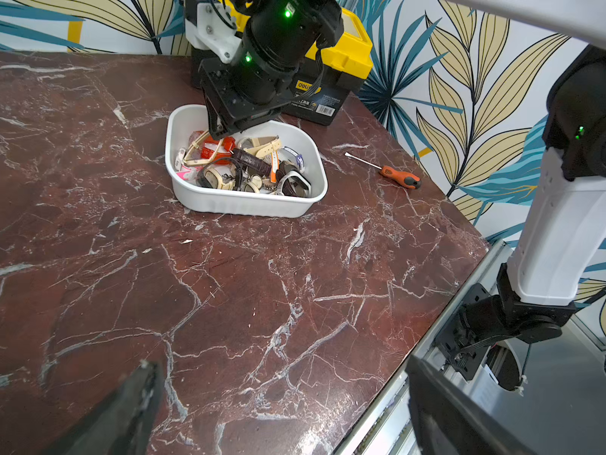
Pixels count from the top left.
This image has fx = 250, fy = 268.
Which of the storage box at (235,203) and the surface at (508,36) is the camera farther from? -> The surface at (508,36).
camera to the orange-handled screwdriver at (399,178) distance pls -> 24.3 inches.
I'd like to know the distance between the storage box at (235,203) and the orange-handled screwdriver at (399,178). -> 16.5 inches.
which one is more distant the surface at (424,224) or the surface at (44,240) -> The surface at (424,224).
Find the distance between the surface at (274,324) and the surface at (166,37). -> 23.8 inches.
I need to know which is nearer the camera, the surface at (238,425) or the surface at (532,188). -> The surface at (238,425).
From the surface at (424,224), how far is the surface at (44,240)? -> 25.7 inches.
